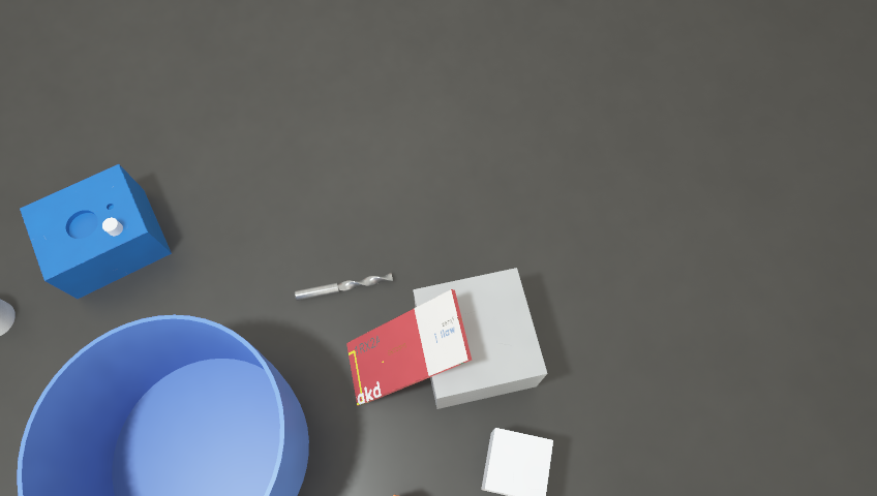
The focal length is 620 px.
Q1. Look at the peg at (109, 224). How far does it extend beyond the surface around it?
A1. 10 millimetres

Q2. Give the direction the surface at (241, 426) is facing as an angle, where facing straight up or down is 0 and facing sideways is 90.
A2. 0°

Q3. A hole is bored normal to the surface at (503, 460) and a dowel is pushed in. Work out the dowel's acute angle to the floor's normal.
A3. 0°

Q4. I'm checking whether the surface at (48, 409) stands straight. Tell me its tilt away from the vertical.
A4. 0°

